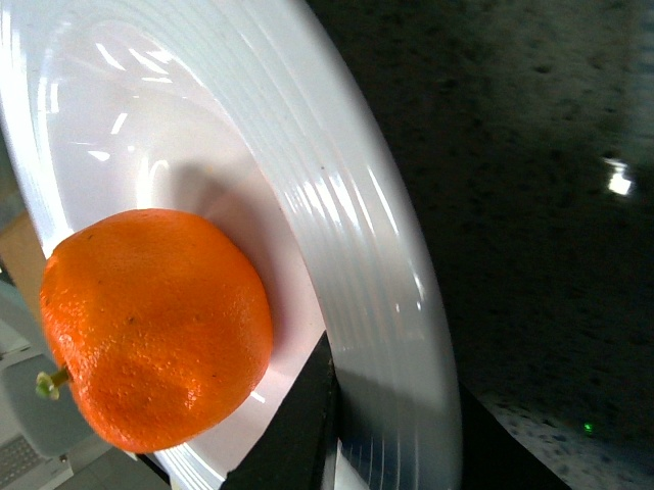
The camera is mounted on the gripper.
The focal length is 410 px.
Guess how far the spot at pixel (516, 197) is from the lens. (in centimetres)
7.9 centimetres.
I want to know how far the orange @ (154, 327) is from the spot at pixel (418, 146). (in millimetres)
79 millimetres.
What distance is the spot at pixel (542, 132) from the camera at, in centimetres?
7.2 centimetres.
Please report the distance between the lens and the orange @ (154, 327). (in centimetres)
10.5 centimetres.
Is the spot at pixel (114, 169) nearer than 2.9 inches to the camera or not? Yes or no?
No.
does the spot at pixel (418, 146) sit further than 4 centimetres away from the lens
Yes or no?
Yes.
